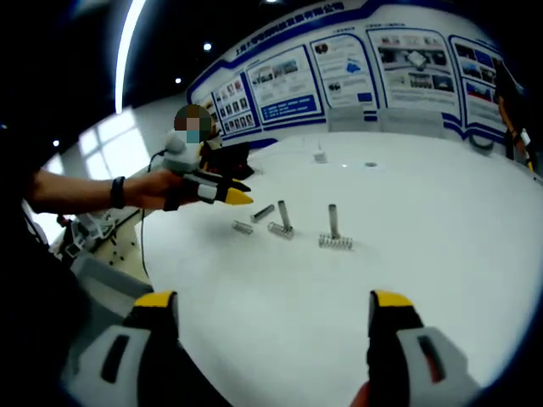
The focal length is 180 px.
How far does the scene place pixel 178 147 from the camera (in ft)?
0.84

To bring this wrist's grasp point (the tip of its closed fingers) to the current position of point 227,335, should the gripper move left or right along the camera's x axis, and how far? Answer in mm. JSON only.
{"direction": "left", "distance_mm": 59}

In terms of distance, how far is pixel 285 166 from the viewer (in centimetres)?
63.4

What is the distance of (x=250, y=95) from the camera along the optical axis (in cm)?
256.3

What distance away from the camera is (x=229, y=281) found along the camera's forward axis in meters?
0.24

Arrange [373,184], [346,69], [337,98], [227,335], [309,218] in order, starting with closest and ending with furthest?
[227,335] < [309,218] < [373,184] < [346,69] < [337,98]

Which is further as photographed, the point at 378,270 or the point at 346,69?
the point at 346,69

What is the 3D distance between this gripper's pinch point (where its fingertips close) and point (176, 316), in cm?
7.7

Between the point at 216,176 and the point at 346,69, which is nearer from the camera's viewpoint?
the point at 216,176

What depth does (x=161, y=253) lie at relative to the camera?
351 millimetres

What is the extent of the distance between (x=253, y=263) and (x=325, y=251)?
0.11 m

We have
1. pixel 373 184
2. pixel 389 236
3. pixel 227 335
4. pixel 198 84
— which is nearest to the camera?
pixel 227 335

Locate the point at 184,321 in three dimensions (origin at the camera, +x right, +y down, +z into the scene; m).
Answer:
(-0.125, 0.156, 0.189)

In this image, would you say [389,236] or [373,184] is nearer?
[389,236]

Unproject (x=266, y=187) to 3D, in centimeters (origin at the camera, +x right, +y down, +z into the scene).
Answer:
(-2.2, -6.4, 50.7)

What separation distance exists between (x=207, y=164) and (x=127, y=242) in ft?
9.14

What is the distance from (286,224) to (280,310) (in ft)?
0.50

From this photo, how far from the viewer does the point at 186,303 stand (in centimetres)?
21.8

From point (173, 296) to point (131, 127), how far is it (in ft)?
15.51

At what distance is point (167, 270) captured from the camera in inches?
11.54

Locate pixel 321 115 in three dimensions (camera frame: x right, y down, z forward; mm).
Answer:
(627, -1268, 2100)

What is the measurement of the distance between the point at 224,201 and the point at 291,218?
13.2 cm

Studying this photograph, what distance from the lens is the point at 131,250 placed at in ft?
6.45

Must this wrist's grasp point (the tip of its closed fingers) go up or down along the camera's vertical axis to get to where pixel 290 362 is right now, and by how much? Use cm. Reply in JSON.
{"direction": "down", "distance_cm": 8.8}

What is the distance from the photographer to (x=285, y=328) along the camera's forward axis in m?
0.16

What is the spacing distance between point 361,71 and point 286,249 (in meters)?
2.20

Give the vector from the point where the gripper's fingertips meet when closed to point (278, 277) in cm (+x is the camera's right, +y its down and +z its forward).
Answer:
(0.2, 3.0, 10.5)
